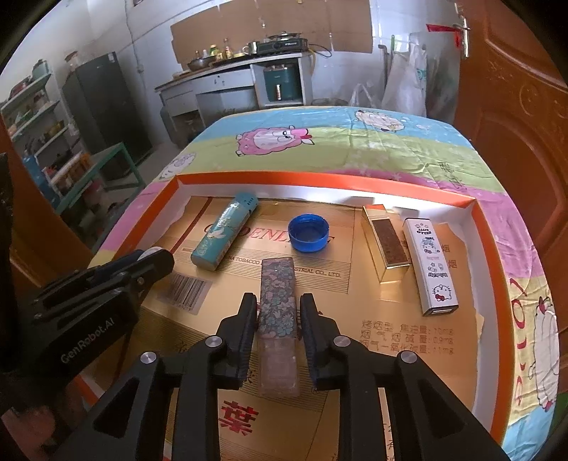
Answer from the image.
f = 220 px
**Width of the blue cap please. Answer in a sentence.**
The true width of the blue cap is 30 mm.

**Depth to the gold box located at (x=385, y=245), please. Answer in a sentence.**
Seen from the camera, the gold box located at (x=385, y=245) lies at a depth of 132 mm.

**Which of these two is further from the camera: the blue cap, the floral case? Answer in a sentence.**
From the camera's viewpoint, the farther of the blue cap and the floral case is the blue cap.

**Which is closer to the camera if you compare the white lighter and the orange-rimmed box located at (x=320, y=177)? Answer in a sentence.**
When the white lighter and the orange-rimmed box located at (x=320, y=177) are compared by distance to the camera, the closer is the white lighter.

**Say how far the blue cap located at (x=308, y=232) is from the gold printed cardboard sheet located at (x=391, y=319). Answer in a sentence.**
The vector from the blue cap to the gold printed cardboard sheet has a length of 86 mm.

